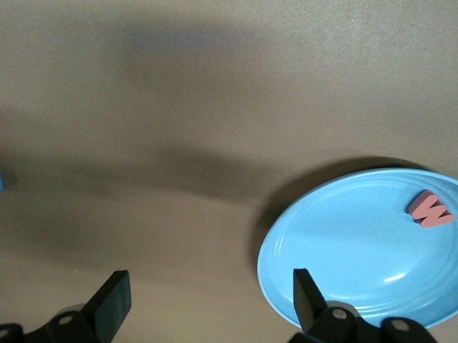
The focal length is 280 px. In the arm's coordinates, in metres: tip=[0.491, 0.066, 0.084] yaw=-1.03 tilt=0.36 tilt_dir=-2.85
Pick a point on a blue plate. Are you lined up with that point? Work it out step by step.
Blue plate: pixel (351, 231)
Where the gripper would land: (226, 195)
Error right in the picture ≈ 0.111 m
Error up in the picture ≈ -0.031 m
Picture right, in the arm's axes = (cos(yaw), sin(yaw)) = (cos(-1.03), sin(-1.03)) = (0.515, -0.857)
Picture up, in the arm's axes = (-sin(yaw), cos(yaw)) = (0.857, 0.515)
Move = error right * picture right + error up * picture up = 0.111 * (0.515, -0.857) + (-0.031) * (0.857, 0.515) = (0.031, -0.111) m
New position = tip + move = (0.491, 0.066) + (0.031, -0.111) = (0.522, -0.045) m
Length of the move = sqrt(0.031^2 + (-0.111)^2) = 0.115 m
Lined up (within 0.02 m)? 0.115 >= 0.02, so no
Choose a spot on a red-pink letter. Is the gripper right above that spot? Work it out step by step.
Red-pink letter: pixel (426, 209)
Where the gripper would land: (226, 195)
Error right in the picture ≈ 0.162 m
Error up in the picture ≈ 0.002 m
Picture right, in the arm's axes = (cos(yaw), sin(yaw)) = (cos(-1.03), sin(-1.03)) = (0.515, -0.857)
Picture up, in the arm's axes = (-sin(yaw), cos(yaw)) = (0.857, 0.515)
Move = error right * picture right + error up * picture up = 0.162 * (0.515, -0.857) + 0.002 * (0.857, 0.515) = (0.085, -0.138) m
New position = tip + move = (0.491, 0.066) + (0.085, -0.138) = (0.576, -0.072) m
Length of the move = sqrt(0.085^2 + (-0.138)^2) = 0.162 m
Lined up (within 0.02 m)? 0.162 >= 0.02, so no
